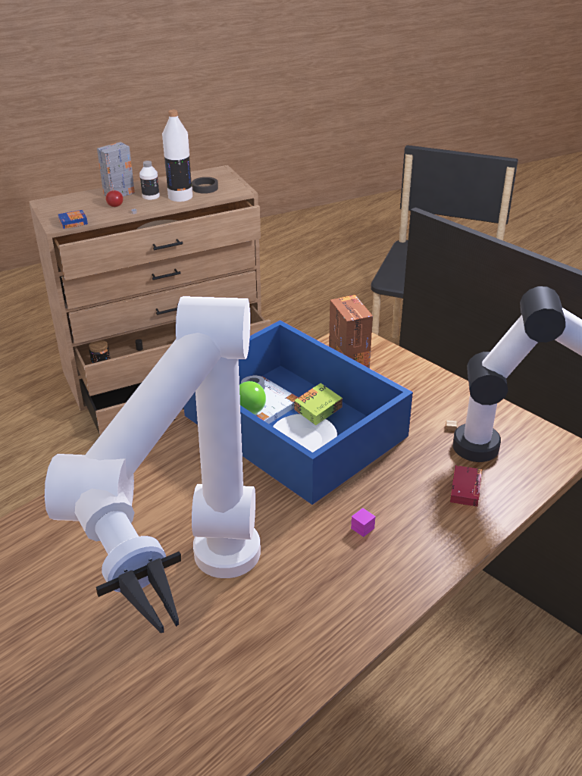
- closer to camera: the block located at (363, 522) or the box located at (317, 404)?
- The block
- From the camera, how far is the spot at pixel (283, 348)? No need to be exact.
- ~2.0 meters
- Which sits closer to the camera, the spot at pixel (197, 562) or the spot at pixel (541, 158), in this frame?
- The spot at pixel (197, 562)
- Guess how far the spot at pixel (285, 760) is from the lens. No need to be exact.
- ~2.2 meters
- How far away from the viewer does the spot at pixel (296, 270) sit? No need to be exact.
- ~4.2 meters
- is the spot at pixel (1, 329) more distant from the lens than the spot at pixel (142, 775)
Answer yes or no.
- Yes
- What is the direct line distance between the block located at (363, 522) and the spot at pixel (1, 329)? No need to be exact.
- ~2.6 meters
